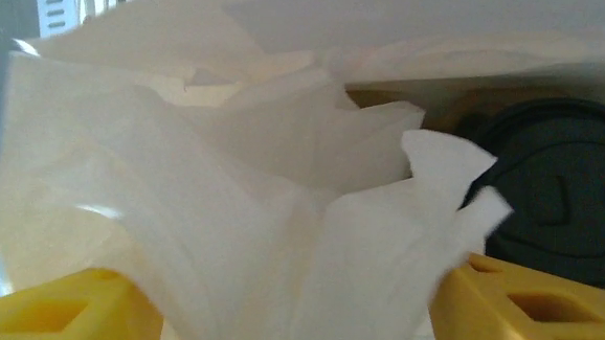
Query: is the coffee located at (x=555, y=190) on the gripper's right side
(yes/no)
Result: Yes.
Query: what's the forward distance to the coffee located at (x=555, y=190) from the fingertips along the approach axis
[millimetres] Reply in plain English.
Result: 75 mm forward.
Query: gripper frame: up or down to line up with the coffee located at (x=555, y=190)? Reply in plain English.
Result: Shift down.
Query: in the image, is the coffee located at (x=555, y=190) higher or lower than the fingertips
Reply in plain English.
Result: The coffee located at (x=555, y=190) is higher in the image.
